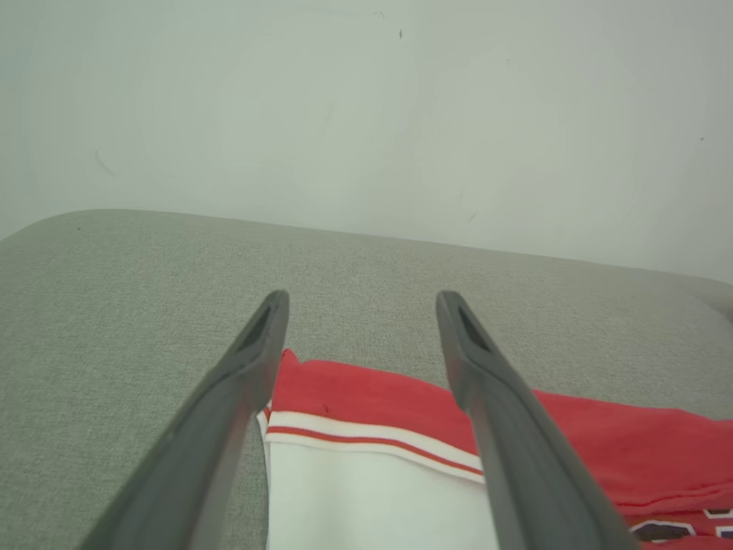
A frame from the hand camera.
- camera to the spot at (284, 449) distance pls
(in inches) Answer in JSON.
- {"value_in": 7.2}
- Work out how much farther the spot at (676, 325) lies from the camera than the spot at (490, 443) does. (in inches) Answer in JSON.
- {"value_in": 12.4}
- How much distance lies between the spot at (23, 375) and the spot at (676, 325), point to point? (in inches) Answer in JSON.
- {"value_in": 22.2}
- I'd like the distance from the camera to the spot at (42, 408). (in inches) Answer in JSON.
- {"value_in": 7.5}
- Estimate the distance between the camera and the spot at (513, 184). (in inches) Answer in JSON.
- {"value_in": 24.1}
- Which would the camera see as farther away: the spot at (457, 66) or the spot at (23, 375)? Answer in JSON.
- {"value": "spot at (457, 66)"}
- Estimate, in the real 3D scene, the distance from the spot at (42, 408) to the spot at (457, 66). (in inches) Answer in JSON.
- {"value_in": 22.9}
- From the spot at (490, 443), how far is the spot at (284, 449)? (in inches) Answer in JSON.
- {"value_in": 5.7}
